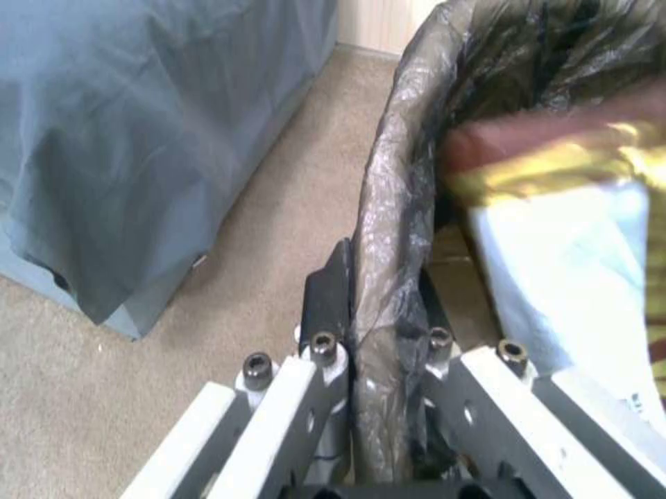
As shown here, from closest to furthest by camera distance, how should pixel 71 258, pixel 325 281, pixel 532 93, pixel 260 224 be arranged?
pixel 325 281 < pixel 532 93 < pixel 71 258 < pixel 260 224

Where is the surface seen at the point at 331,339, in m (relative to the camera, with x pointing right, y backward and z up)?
(0.000, -0.101, -0.020)

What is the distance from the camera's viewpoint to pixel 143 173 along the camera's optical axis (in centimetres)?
31.5

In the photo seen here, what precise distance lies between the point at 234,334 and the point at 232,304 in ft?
0.13

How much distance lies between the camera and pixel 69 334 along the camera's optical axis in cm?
45.8

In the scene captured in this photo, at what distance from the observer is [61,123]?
0.826 feet

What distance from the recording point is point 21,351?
438 millimetres

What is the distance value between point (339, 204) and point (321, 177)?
7.0 cm

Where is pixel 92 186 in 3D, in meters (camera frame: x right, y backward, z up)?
(-0.200, -0.280, 0.041)

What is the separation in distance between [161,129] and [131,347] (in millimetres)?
255

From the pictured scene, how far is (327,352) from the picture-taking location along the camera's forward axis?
0.10 m

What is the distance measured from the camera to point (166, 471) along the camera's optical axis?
0.231 ft

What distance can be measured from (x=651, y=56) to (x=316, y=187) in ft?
1.73

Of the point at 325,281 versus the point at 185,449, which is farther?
the point at 325,281

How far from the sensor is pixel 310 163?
67.7 cm

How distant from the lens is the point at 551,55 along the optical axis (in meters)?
0.15

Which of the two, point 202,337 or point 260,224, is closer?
point 202,337

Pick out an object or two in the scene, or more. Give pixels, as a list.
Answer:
- liner (388,229)
